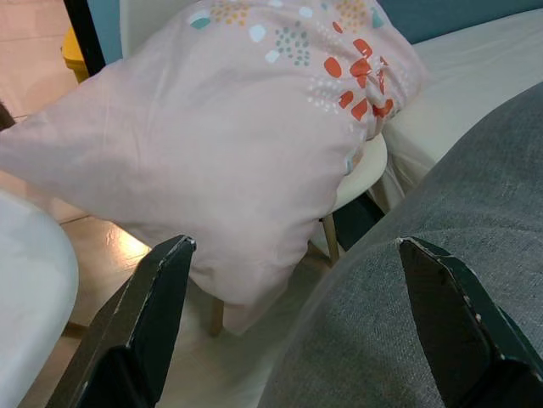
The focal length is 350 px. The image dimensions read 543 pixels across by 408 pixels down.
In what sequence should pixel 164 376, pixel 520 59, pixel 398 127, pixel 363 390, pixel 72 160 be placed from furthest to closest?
pixel 520 59, pixel 398 127, pixel 72 160, pixel 363 390, pixel 164 376

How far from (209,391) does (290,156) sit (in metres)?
0.636

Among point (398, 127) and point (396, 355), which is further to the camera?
point (398, 127)

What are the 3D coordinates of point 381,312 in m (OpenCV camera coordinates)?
(0.045, 0.047, 0.145)

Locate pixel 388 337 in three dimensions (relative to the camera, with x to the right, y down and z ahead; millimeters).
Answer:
(44, 53, 135)

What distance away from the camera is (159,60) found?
0.409 metres

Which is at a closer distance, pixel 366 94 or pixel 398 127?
pixel 366 94

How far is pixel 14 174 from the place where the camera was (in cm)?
39.8

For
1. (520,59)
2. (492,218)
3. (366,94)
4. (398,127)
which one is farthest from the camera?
(520,59)

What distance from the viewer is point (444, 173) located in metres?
0.229

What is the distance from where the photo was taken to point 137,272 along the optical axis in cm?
8.5

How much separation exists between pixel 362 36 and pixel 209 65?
0.789 feet

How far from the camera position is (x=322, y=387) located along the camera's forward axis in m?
0.142

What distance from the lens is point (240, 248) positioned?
0.363 meters

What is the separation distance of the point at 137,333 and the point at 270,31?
44.1 cm

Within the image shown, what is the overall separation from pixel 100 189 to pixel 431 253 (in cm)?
37.4

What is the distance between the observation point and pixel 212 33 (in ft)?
1.372

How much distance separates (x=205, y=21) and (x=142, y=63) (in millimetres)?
93

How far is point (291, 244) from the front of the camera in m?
0.390

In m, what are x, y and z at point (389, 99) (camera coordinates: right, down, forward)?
(0.182, -0.160, 0.550)

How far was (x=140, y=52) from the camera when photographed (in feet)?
1.394

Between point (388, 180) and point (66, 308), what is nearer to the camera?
point (66, 308)

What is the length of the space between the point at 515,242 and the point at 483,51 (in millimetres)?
924
